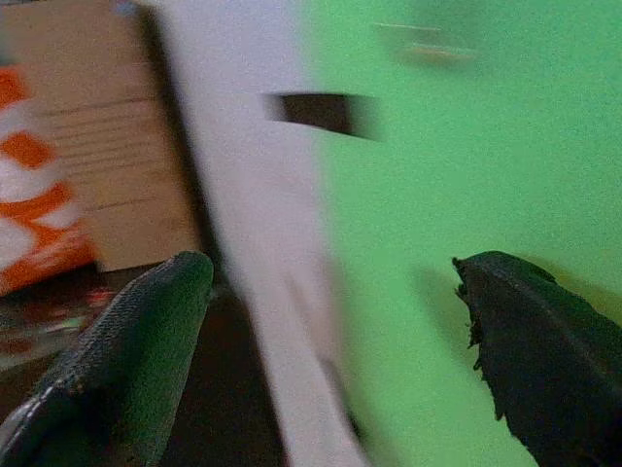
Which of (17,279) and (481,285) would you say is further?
(17,279)

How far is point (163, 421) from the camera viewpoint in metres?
0.071

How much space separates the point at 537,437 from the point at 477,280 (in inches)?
1.33

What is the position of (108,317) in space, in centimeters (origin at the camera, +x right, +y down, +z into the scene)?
(-3.4, 1.5, 6.7)

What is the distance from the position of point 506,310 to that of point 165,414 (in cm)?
7.1

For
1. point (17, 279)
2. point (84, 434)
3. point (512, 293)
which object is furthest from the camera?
point (17, 279)

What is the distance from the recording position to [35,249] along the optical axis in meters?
0.706

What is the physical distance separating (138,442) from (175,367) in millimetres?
14

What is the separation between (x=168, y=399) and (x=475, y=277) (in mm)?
73

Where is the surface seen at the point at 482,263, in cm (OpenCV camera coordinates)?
(4.1, 0.8, 9.3)

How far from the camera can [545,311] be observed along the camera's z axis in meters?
0.072

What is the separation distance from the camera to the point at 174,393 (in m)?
0.075

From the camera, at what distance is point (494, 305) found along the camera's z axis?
0.087 metres

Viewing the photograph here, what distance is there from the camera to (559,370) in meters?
0.068

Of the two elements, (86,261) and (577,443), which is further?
(86,261)

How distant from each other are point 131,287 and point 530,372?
0.079 meters

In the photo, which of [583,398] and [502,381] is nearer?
[583,398]

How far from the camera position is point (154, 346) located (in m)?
0.066

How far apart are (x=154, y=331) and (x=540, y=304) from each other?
0.232 ft

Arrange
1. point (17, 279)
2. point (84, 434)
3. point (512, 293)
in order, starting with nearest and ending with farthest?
1. point (84, 434)
2. point (512, 293)
3. point (17, 279)

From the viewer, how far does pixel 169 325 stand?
0.072 metres

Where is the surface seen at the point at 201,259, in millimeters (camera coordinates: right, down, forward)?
(-26, 7, 96)

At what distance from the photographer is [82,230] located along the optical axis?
728mm
